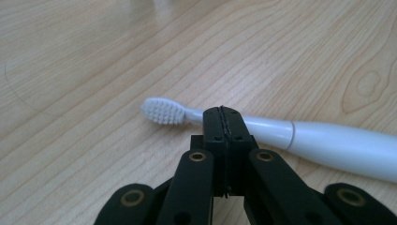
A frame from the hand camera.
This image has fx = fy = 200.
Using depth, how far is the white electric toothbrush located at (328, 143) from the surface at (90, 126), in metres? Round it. 0.14 meters
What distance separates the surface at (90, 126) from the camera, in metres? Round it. 0.12 meters
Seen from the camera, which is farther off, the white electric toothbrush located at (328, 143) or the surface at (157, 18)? The surface at (157, 18)
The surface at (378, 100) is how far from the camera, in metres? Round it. 0.14 meters
